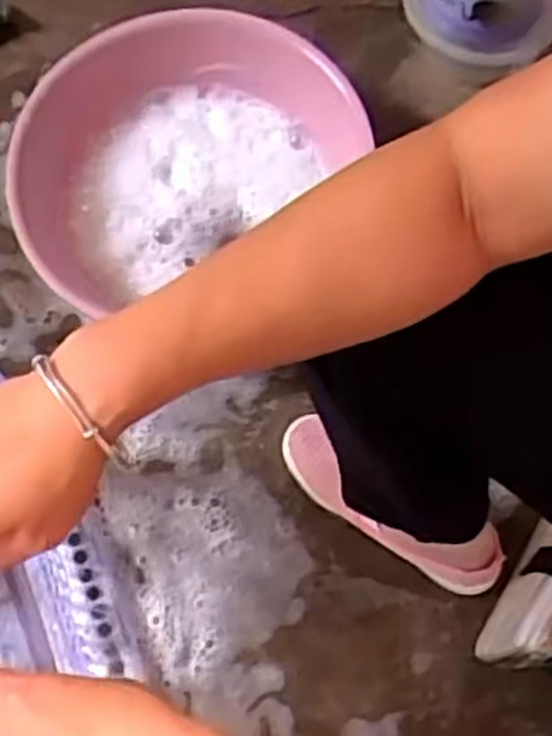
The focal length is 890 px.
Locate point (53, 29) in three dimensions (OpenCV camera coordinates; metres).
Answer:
(-0.271, -0.409, 1.121)

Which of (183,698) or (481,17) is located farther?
(481,17)

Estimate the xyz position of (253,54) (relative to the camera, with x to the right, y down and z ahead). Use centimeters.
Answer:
(-2.3, -32.1, 94.7)

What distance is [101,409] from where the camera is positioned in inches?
15.08

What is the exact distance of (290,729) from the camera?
808 mm

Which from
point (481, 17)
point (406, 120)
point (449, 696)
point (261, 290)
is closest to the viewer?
point (261, 290)

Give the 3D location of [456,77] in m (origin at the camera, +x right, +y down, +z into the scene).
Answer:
(0.203, -0.324, 1.029)

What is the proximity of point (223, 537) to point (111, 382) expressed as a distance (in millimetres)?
517

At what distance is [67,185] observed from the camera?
0.944 m

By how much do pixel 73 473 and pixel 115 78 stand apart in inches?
25.83

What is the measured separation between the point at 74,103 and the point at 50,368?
61.3 centimetres

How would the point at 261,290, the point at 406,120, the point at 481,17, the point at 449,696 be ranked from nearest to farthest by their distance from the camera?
the point at 261,290 → the point at 449,696 → the point at 481,17 → the point at 406,120

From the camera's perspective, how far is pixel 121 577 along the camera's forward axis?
2.798ft

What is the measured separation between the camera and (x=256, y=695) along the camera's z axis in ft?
2.677

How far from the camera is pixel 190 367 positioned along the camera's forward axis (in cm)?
39.6

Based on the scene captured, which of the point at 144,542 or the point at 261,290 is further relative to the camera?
the point at 144,542

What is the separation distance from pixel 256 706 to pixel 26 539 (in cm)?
48.4

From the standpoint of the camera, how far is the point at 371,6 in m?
1.086

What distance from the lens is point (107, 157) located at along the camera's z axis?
0.960 meters

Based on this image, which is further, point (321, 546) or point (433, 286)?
point (321, 546)

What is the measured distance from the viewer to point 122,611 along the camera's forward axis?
840mm

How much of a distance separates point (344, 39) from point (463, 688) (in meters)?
0.722

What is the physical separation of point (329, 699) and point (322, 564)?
0.418 feet
